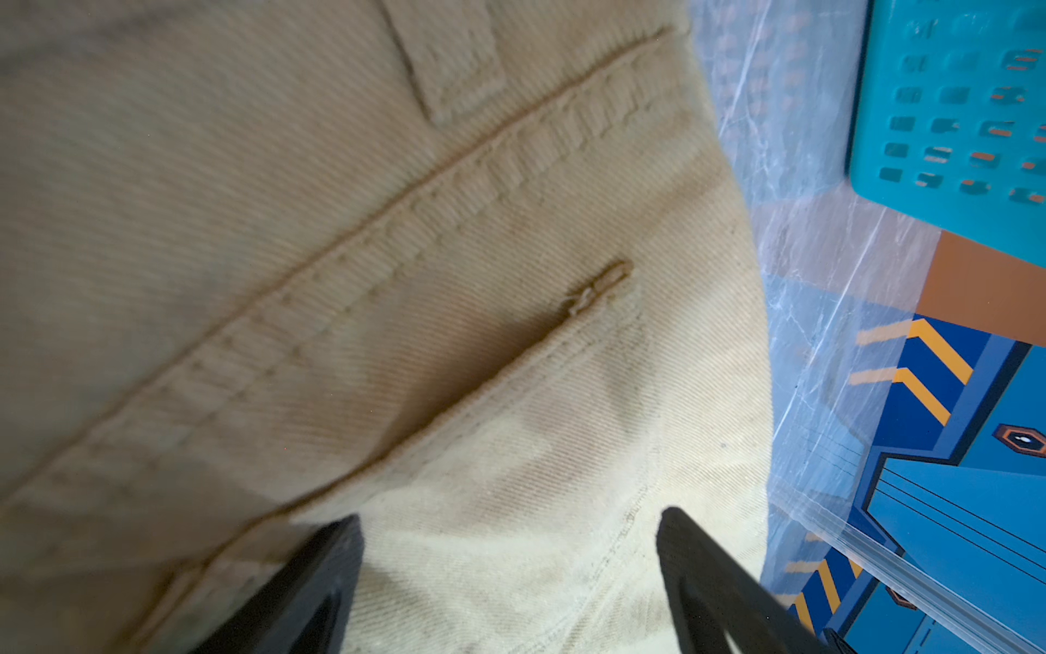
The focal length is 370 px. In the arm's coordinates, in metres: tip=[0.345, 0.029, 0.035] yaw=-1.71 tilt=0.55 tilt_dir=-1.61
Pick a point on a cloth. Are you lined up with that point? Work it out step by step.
Cloth: pixel (379, 280)
Going straight down, the gripper lands at: (497, 504)
Error right in the picture ≈ -0.021 m
Error up in the picture ≈ 0.061 m
Picture right, in the arm's axes = (cos(yaw), sin(yaw)) = (cos(-1.71), sin(-1.71)) = (-0.139, -0.990)
Picture up, in the arm's axes = (-sin(yaw), cos(yaw)) = (0.990, -0.139)
Move = error right × picture right + error up × picture up = -0.021 × (-0.139, -0.990) + 0.061 × (0.990, -0.139) = (0.063, 0.012) m
New position = tip + move = (0.345, 0.029) + (0.063, 0.012) = (0.408, 0.041) m
Distance to move = √(0.063² + 0.012²) = 0.064 m
Lined up (within 0.02 m)? 0.064 ≥ 0.02, so no
